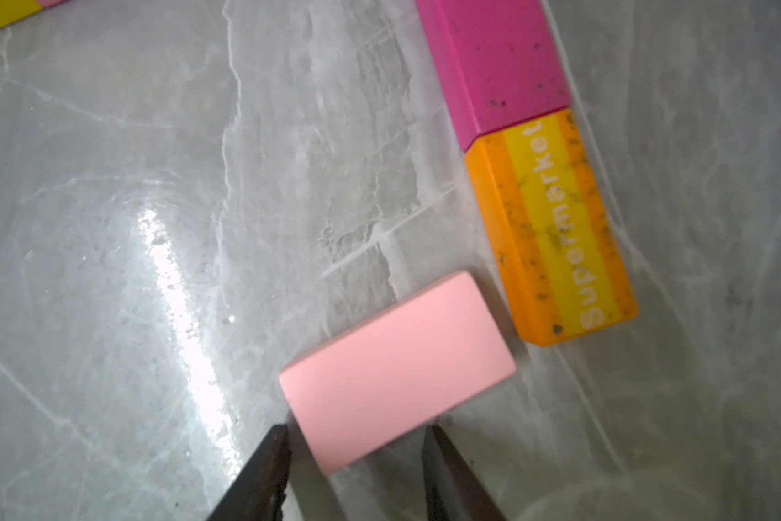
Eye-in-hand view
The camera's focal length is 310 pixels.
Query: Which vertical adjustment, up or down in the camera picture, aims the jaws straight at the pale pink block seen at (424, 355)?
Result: Up
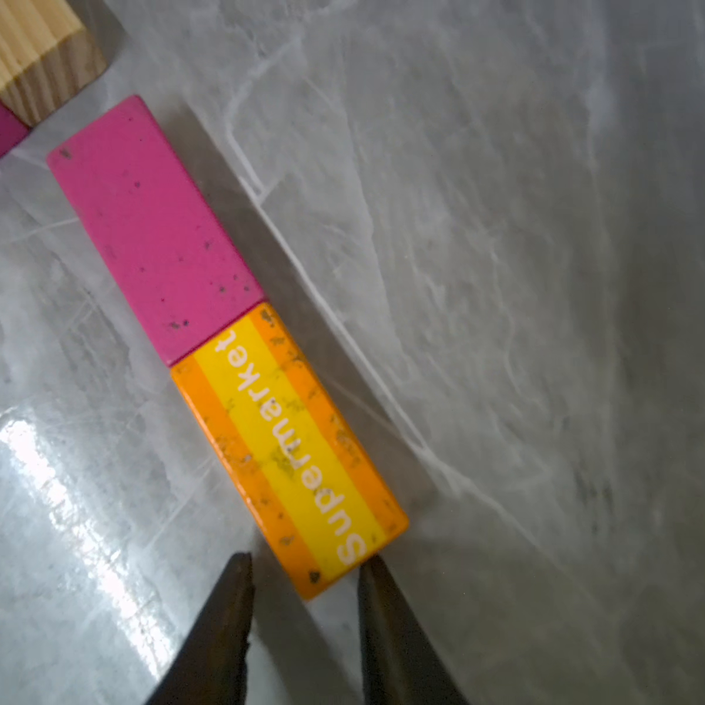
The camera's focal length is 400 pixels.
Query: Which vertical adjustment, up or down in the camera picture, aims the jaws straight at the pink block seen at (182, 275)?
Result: Up
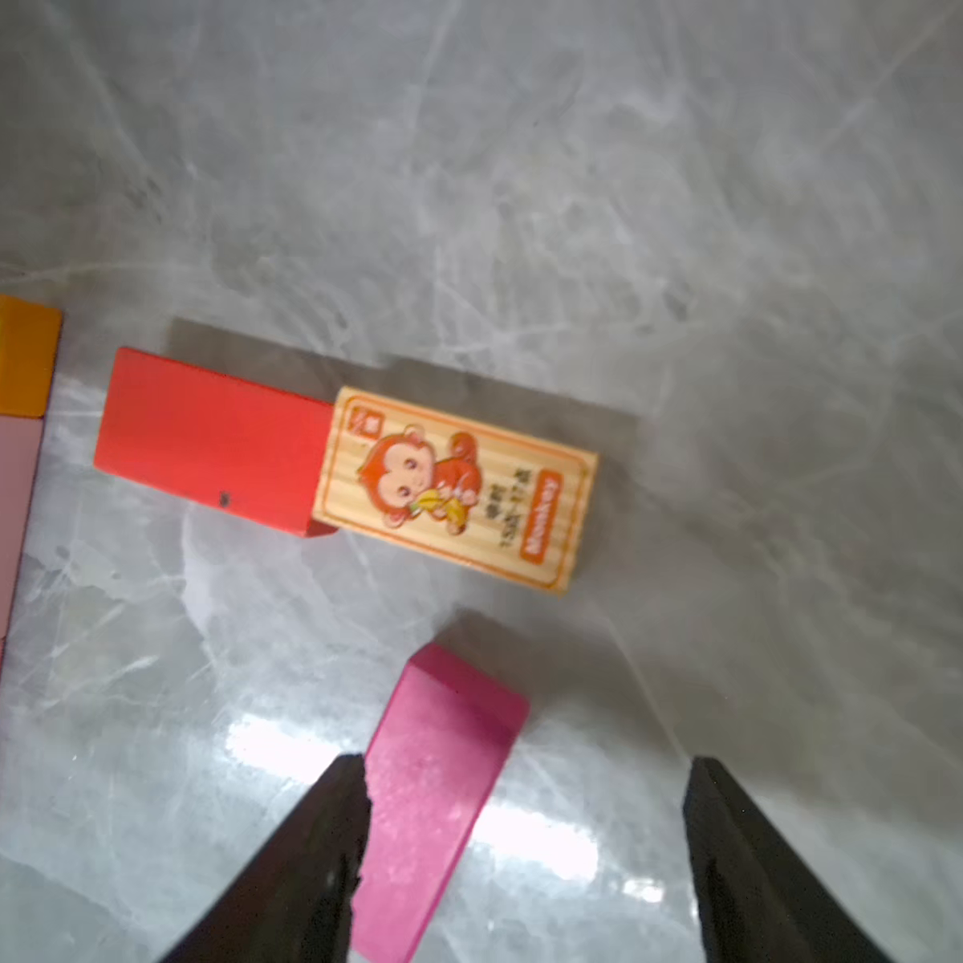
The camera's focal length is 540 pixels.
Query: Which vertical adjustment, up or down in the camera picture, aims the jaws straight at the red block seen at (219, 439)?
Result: Up
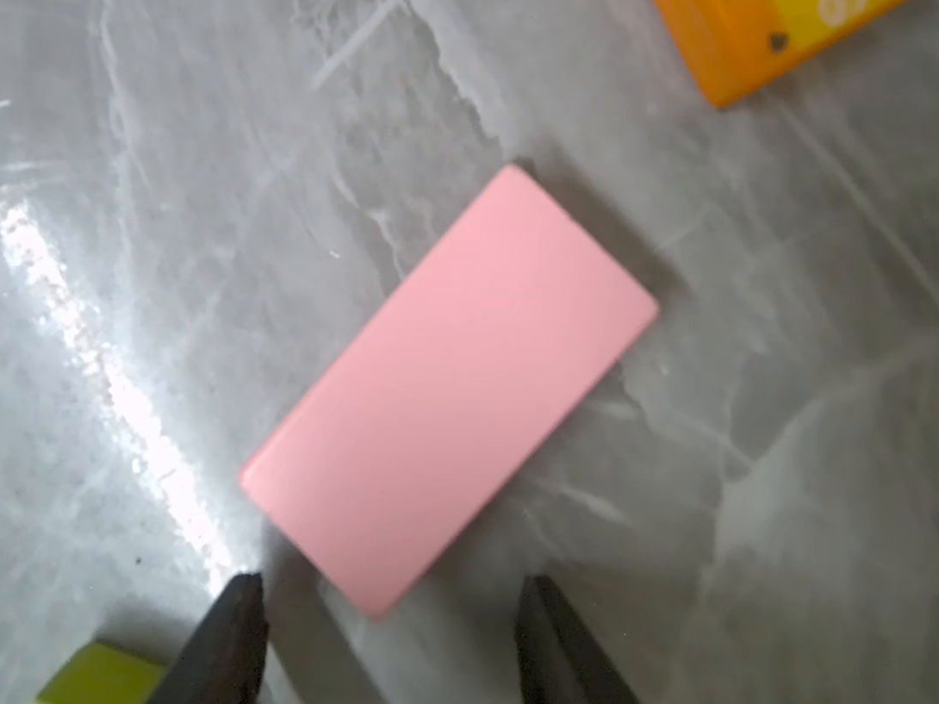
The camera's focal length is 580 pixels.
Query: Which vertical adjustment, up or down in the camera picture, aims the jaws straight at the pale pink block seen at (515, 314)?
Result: Up
